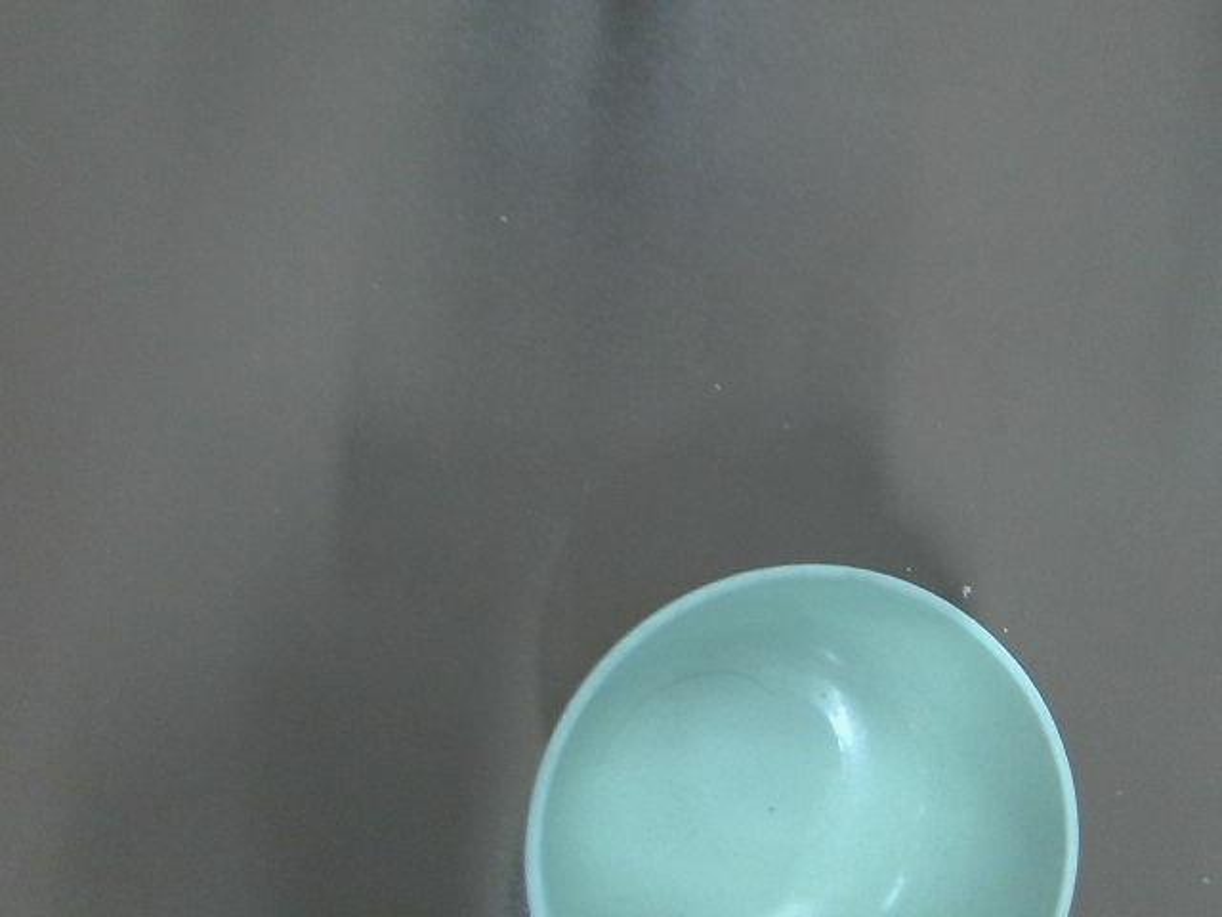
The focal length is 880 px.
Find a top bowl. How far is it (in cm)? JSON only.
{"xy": [808, 744], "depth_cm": 26.5}
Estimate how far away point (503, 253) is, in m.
0.263
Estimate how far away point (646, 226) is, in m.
0.268
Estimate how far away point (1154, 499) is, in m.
0.280
